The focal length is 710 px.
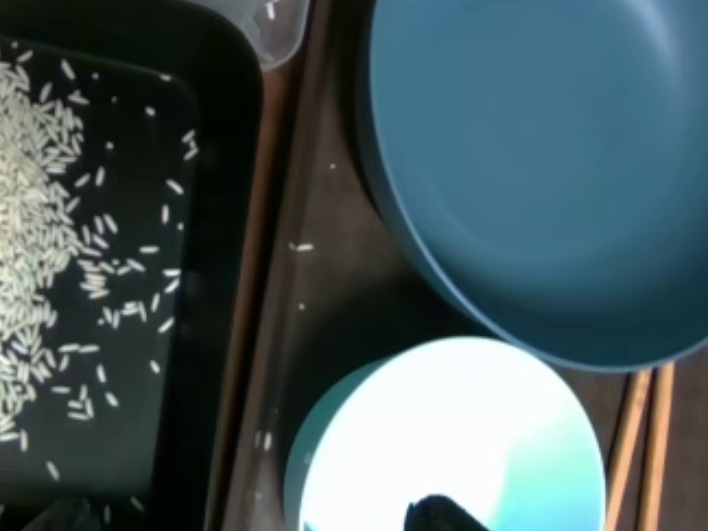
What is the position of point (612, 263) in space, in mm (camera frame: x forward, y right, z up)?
(328, 111, 1)

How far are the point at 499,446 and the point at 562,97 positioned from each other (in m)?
0.154

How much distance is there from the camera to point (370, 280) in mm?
286

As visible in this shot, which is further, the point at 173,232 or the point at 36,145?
the point at 173,232

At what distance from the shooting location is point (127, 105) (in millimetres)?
245

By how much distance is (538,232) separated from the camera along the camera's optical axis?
321mm

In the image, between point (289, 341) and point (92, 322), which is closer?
point (92, 322)

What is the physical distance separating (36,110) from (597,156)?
9.42 inches

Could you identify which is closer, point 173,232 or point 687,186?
point 173,232

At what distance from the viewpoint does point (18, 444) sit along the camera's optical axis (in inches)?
8.81

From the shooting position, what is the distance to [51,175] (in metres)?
0.232

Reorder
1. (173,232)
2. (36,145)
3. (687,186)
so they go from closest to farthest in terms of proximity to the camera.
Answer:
1. (36,145)
2. (173,232)
3. (687,186)

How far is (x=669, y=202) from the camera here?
0.338 meters

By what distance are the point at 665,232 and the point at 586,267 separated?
1.54 inches

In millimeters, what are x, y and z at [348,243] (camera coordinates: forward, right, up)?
(282, -3, 8)

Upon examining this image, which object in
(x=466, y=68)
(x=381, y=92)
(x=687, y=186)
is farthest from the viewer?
(x=687, y=186)

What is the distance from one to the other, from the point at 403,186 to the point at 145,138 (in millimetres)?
103

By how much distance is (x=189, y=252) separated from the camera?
253 mm

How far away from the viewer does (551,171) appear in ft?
1.067

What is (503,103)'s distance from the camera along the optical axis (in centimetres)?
31.5

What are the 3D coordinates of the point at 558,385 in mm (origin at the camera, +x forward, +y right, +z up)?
(266, 72, -43)

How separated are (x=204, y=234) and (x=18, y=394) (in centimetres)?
8.4

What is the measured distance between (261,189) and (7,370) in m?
0.112
